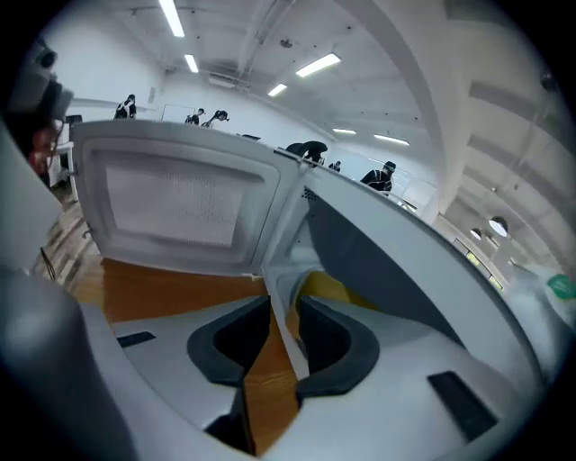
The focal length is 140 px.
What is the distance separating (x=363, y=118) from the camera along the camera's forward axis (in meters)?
3.691

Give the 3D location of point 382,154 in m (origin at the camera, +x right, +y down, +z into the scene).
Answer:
(3.597, -2.785, 4.100)

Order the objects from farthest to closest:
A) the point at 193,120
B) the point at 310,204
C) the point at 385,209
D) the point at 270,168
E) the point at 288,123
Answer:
the point at 288,123, the point at 193,120, the point at 310,204, the point at 270,168, the point at 385,209

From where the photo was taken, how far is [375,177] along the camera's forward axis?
153.0 centimetres

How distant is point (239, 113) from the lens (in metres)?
3.719

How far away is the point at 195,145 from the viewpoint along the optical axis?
128 millimetres

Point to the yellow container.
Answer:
[335,291]

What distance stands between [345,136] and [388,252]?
6.827 metres

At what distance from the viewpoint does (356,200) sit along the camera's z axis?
0.113 meters

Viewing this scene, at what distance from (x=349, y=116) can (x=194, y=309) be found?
629.2 centimetres

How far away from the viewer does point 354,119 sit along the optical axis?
13.041ft

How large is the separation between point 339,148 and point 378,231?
6.946 metres

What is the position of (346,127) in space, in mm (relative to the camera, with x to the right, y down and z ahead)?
(2449, -4127, 4524)

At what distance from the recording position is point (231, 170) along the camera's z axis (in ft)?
0.526

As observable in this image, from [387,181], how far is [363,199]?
79.24 inches

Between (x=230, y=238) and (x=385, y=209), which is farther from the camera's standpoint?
(x=230, y=238)

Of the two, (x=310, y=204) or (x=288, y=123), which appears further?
(x=288, y=123)

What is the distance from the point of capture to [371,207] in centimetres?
10.0
